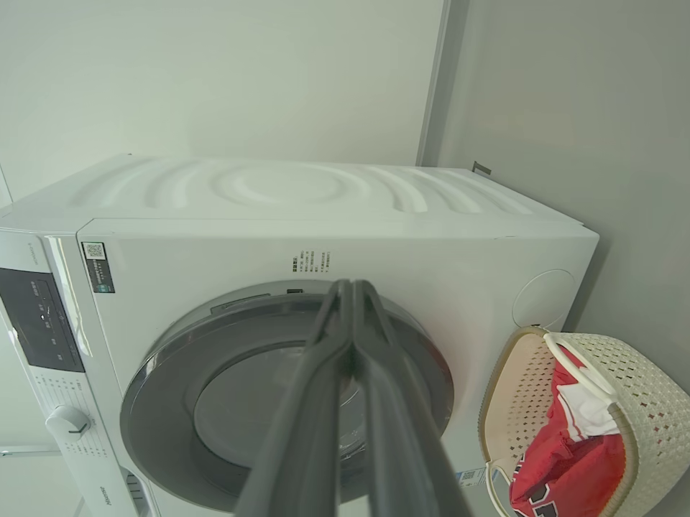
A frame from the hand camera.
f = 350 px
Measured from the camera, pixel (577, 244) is 492 mm away.
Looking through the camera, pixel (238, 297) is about 425 mm away.
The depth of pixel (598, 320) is 505 mm.
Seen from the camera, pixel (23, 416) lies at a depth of 1086 mm.
